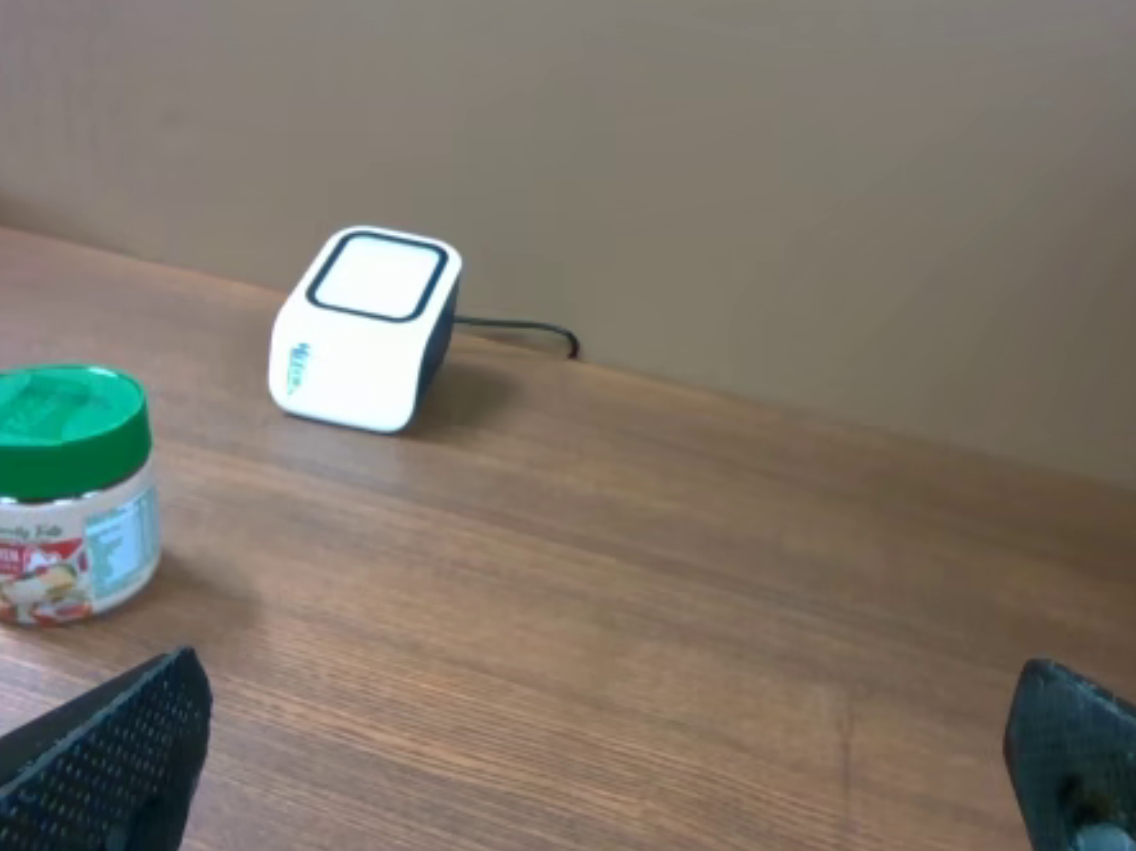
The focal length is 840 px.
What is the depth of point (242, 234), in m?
0.659
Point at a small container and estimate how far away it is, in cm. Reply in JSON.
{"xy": [47, 437], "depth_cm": 29.5}
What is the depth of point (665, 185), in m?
0.581
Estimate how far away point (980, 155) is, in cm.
53.5
